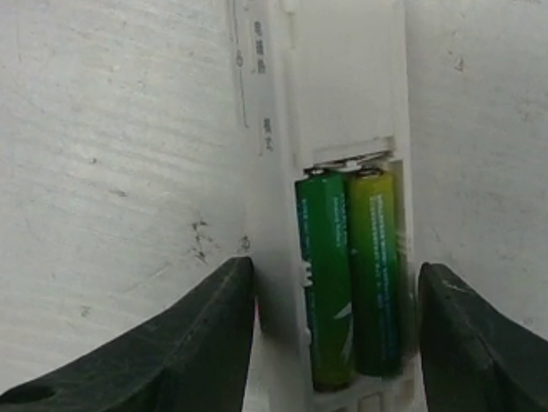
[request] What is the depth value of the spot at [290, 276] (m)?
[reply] About 0.133 m.
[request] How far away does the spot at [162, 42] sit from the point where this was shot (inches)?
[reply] About 5.8 in.
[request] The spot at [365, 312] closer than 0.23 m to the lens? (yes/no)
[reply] Yes
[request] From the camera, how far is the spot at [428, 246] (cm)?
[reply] About 15.3 cm.
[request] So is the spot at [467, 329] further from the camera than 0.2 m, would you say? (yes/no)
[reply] No
